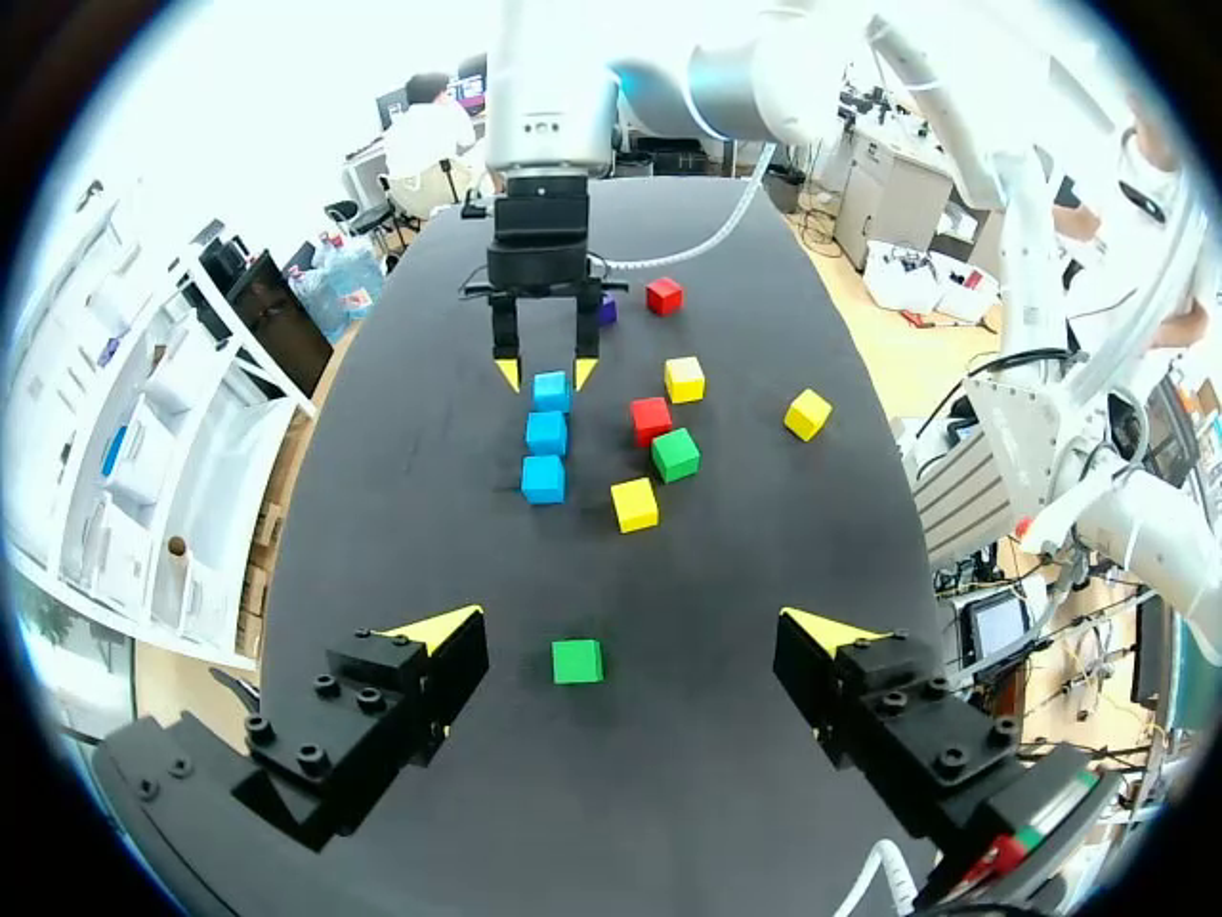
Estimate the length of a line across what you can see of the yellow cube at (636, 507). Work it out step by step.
Actual size ≈ 3.6 cm
Endpoints: (630, 483), (641, 527)
Size in pixels = √((641 - 630)² + (527 - 483)²) = 45 px
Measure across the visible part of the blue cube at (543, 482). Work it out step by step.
Actual size ≈ 4.0 cm
Endpoints: (543, 455), (543, 503)
Size in pixels = 503 - 455 = 48 px
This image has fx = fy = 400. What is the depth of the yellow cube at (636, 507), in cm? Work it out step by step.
Distance from the camera = focal length · actual size / size in pixels = 400 · 3.6 / 45 = 32.0 cm
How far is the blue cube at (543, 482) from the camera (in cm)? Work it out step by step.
Distance from the camera = focal length · actual size / size in pixels = 400 · 4.0 / 48 = 33.3 cm
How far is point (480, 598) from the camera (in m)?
0.307
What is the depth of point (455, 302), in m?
0.492
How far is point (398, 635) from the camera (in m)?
0.075
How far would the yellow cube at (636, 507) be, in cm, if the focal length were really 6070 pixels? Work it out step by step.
Distance from the camera = focal length · actual size / size in pixels = 6070 · 3.6 / 45 = 485.6 cm
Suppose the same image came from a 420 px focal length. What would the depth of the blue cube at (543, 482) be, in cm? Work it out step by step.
Distance from the camera = focal length · actual size / size in pixels = 420 · 4.0 / 48 = 35.0 cm
